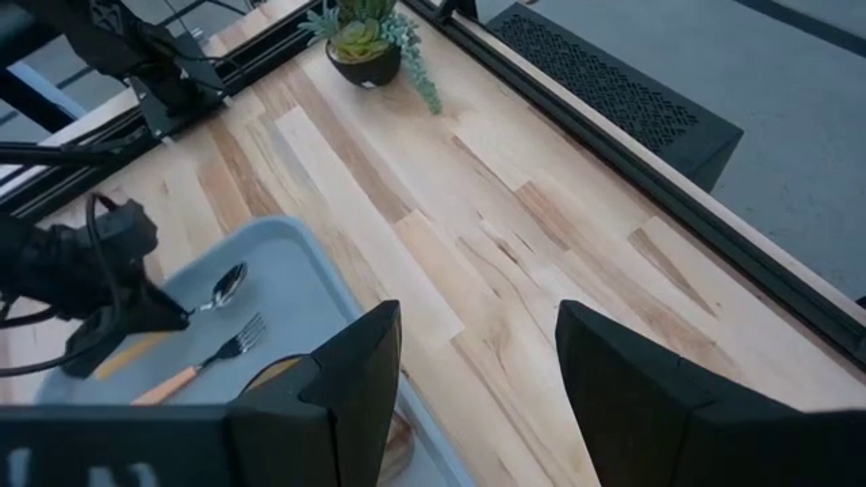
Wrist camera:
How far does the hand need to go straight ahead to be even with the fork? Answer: 0.311 meters
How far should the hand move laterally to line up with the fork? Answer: 0.225 meters to the left
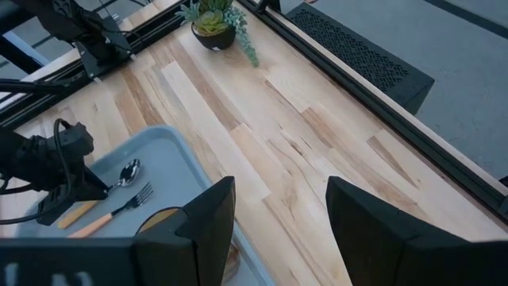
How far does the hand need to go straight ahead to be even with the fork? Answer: 0.311 meters
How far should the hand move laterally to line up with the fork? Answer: 0.230 meters to the left
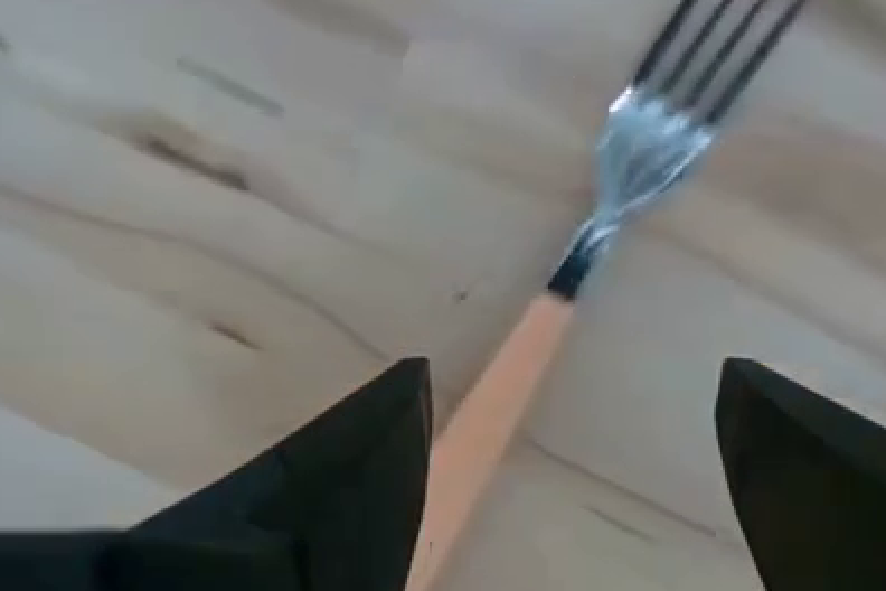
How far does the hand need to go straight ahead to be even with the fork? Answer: 0.083 meters
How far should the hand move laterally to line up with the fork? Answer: 0.028 meters to the right
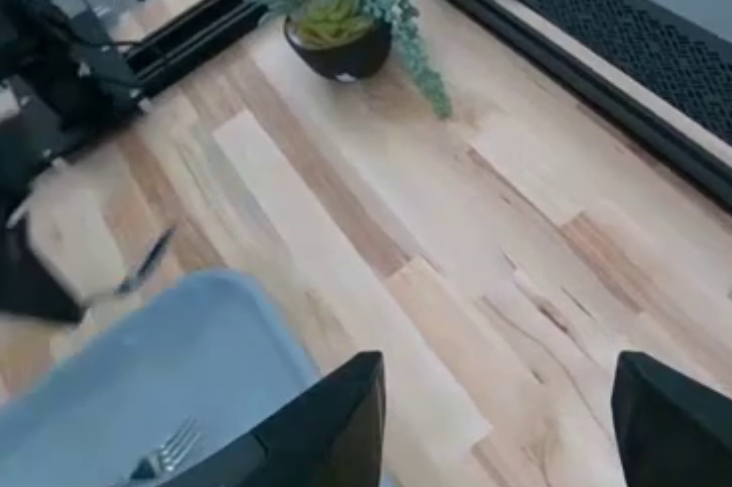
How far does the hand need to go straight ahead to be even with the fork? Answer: 0.302 meters
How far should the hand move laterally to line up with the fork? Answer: 0.212 meters to the left
